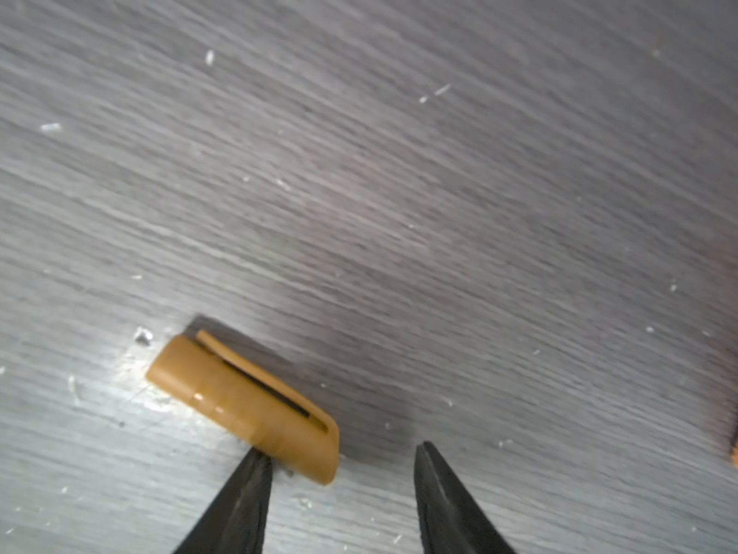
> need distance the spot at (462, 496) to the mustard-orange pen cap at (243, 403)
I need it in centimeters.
Close to 5.8 centimeters.
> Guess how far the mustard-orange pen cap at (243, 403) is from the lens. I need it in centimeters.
The mustard-orange pen cap at (243, 403) sits about 8.3 centimeters away.
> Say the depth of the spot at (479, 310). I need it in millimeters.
Depth: 99 millimeters.
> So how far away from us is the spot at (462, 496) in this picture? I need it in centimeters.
Looks like 7.0 centimeters.
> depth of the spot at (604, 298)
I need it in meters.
The spot at (604, 298) sits about 0.105 meters away.
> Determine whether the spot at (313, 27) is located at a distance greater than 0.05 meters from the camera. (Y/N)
Y
